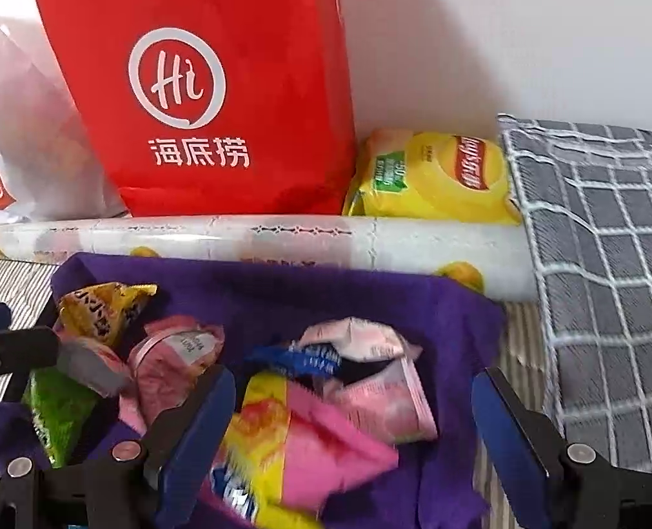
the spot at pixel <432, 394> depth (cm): 23
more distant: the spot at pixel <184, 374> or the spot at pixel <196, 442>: spot at pixel <184, 374>
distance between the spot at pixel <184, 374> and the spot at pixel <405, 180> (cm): 22
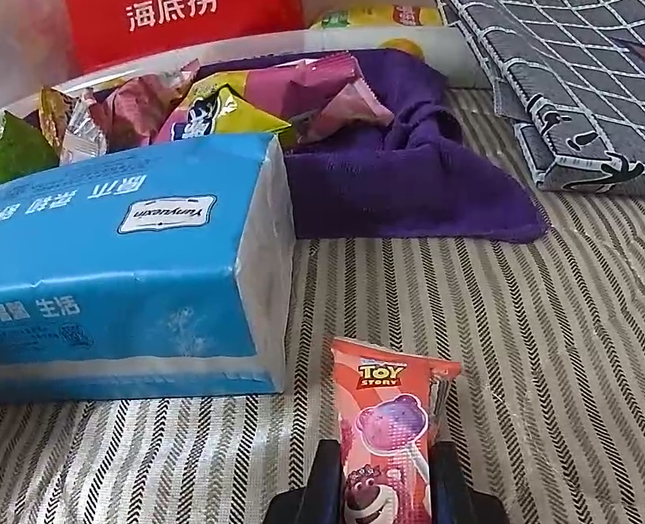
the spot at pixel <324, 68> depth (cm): 23
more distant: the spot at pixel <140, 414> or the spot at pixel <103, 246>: spot at pixel <140, 414>
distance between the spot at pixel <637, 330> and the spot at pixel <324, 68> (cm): 19
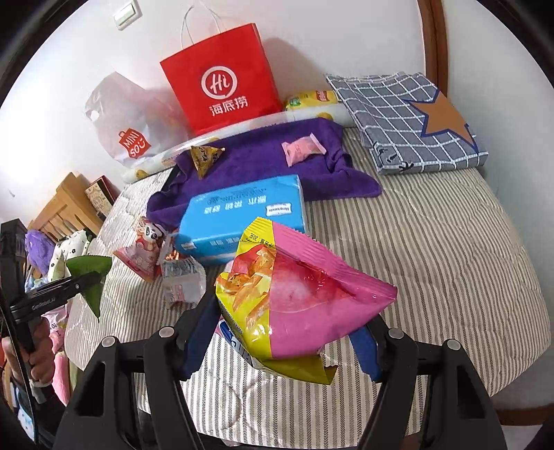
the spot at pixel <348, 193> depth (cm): 28
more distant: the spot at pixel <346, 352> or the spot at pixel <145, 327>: spot at pixel <145, 327>
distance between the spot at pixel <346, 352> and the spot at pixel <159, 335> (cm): 17
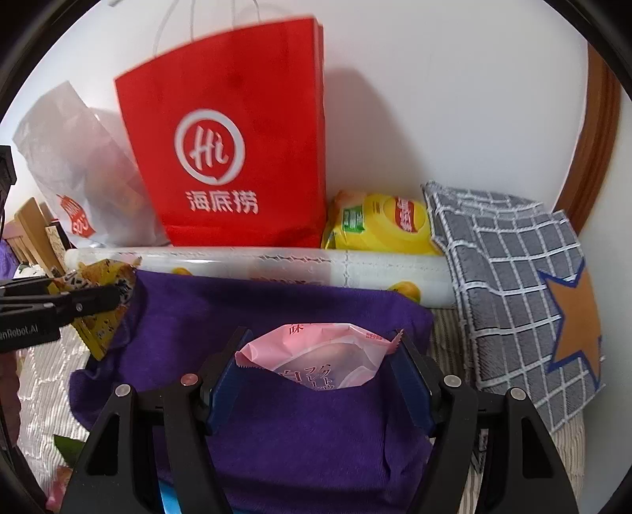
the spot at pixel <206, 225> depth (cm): 28
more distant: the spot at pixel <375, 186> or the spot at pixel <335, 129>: spot at pixel <375, 186>
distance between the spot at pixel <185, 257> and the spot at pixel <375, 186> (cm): 28
